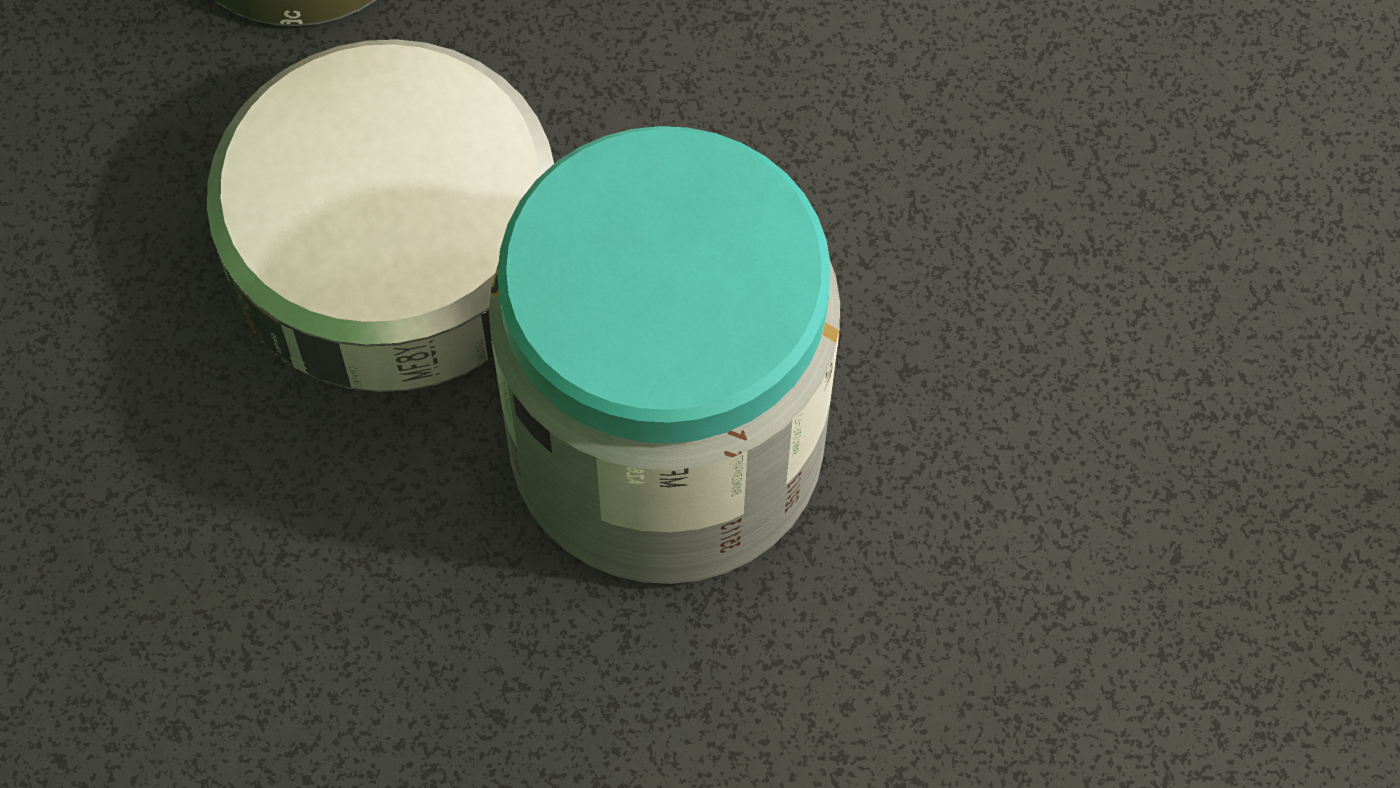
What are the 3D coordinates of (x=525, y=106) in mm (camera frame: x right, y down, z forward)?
(-43, -71, 624)

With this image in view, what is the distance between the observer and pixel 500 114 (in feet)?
2.033

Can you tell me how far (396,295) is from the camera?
599mm

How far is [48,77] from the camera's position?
664 millimetres

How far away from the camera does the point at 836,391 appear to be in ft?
2.059

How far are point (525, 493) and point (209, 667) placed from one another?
0.085 m

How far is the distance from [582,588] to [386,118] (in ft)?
0.410

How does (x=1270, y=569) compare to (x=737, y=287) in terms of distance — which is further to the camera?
(x=1270, y=569)

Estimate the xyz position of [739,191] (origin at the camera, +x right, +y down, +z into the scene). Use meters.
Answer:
(0.008, -0.043, 0.542)

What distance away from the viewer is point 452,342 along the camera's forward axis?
60.6 centimetres

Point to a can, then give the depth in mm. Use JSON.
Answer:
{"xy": [373, 210], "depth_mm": 608}

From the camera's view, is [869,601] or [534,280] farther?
[869,601]

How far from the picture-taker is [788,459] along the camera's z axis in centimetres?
56.1

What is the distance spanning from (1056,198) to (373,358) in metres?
0.181

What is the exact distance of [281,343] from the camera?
0.615m

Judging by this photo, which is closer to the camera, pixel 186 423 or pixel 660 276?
pixel 660 276

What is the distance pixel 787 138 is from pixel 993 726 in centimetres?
16.5

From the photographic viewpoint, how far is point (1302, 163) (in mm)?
656
